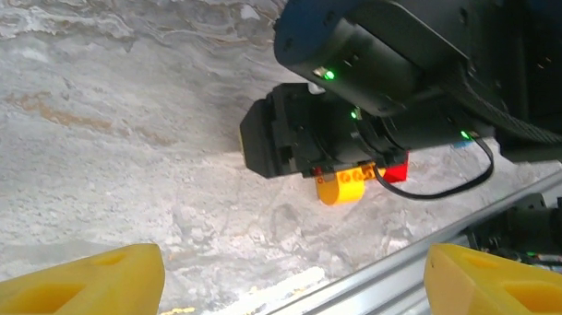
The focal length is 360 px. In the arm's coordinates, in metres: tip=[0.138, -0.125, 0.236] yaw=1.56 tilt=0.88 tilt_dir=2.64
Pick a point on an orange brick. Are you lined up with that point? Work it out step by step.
Orange brick: at (340, 187)
Going straight down, the gripper lands at: (150, 246)
Offset right in the picture ≈ 0.161 m
Offset up in the picture ≈ 0.054 m
Picture right, in the arm's axes = (cos(yaw), sin(yaw)) = (cos(1.56), sin(1.56)) = (0.011, 1.000)
Picture up, in the arm's axes = (-sin(yaw), cos(yaw)) = (-1.000, 0.011)
Move = offset right · picture right + offset up · picture up = 0.161 · (0.011, 1.000) + 0.054 · (-1.000, 0.011) = (-0.052, 0.162) m
Goal = tip + move = (0.138, -0.125) + (-0.052, 0.162) = (0.086, 0.037) m
Distance to move = √((-0.052)² + 0.162²) = 0.170 m
Lined up (within 0.02 m)? 0.170 ≥ 0.02, so no
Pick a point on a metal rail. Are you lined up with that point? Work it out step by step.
Metal rail: at (358, 293)
Going straight down, the gripper lands at: (150, 246)
Offset right in the picture ≈ 0.209 m
Offset up in the picture ≈ -0.048 m
Picture right, in the arm's axes = (cos(yaw), sin(yaw)) = (cos(1.56), sin(1.56)) = (0.011, 1.000)
Picture up, in the arm's axes = (-sin(yaw), cos(yaw)) = (-1.000, 0.011)
Move = offset right · picture right + offset up · picture up = 0.209 · (0.011, 1.000) + (-0.048) · (-1.000, 0.011) = (0.050, 0.208) m
Goal = tip + move = (0.138, -0.125) + (0.050, 0.208) = (0.188, 0.083) m
Distance to move = √(0.050² + 0.208²) = 0.214 m
Lined up (within 0.02 m)? 0.214 ≥ 0.02, so no
